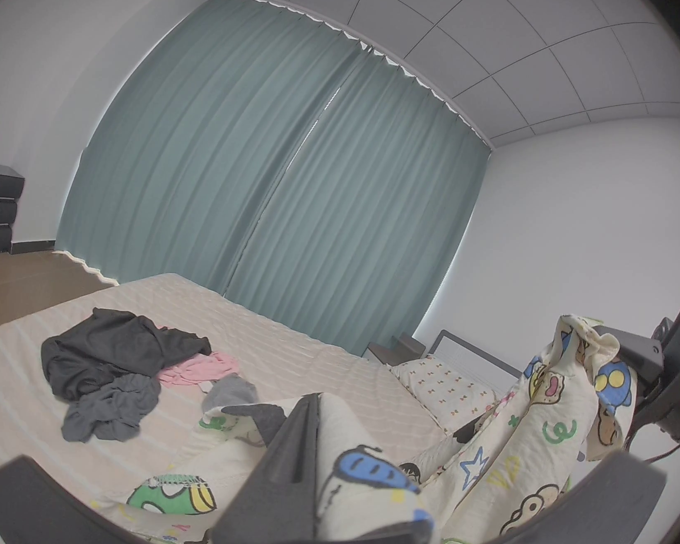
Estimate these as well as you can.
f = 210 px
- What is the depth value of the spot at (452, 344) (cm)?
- roughly 148.9 centimetres
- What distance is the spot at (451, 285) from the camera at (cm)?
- roughly 182.7 centimetres
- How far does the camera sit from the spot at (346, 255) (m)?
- roughly 1.675 metres
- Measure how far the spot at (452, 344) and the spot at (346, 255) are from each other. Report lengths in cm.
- roughly 107.3 centimetres
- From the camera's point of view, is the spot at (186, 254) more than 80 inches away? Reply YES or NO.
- NO
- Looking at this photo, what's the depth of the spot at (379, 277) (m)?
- roughly 1.788 metres
